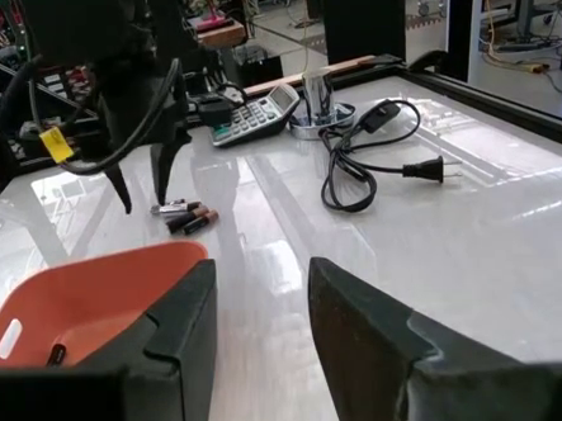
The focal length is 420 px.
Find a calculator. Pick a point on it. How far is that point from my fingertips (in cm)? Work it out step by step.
Where the fingertips would meet: pixel (266, 283), depth ≈ 10.9 cm
Calculator: pixel (260, 118), depth ≈ 62.0 cm
Forward = object depth - fingertip depth = 62.0 - 10.9 = 51.1 cm
Right of the fingertips ≈ 4.0 cm
Down from the fingertips ≈ -16.0 cm
Total distance = √(forward² + right² + down²) = √(51.1² + 4.0² + (-16.0)²) = 53.7 cm
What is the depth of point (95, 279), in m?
0.32
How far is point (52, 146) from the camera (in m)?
0.31
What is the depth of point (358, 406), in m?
0.08
